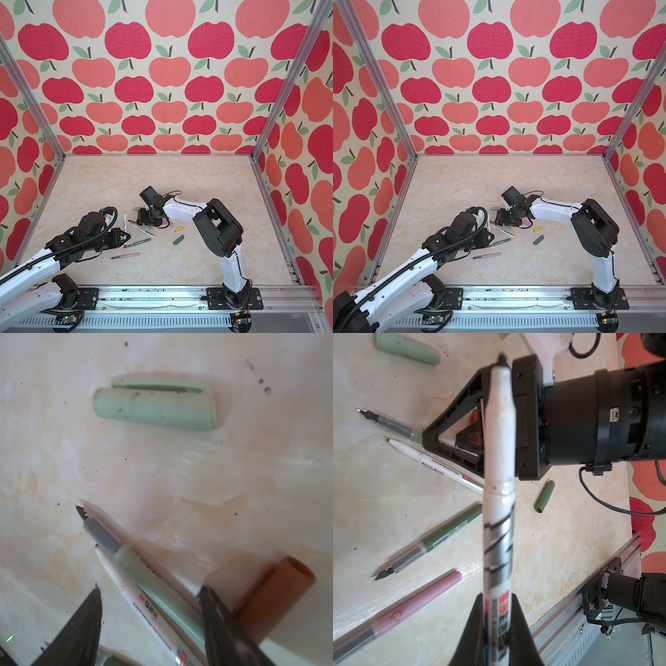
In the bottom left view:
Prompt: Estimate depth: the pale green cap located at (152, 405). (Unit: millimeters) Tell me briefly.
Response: Close to 77mm.

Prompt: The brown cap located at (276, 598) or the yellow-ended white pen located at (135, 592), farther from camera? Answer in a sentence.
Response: The more distant is the yellow-ended white pen.

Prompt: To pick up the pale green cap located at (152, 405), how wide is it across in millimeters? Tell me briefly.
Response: Looks like 19mm.

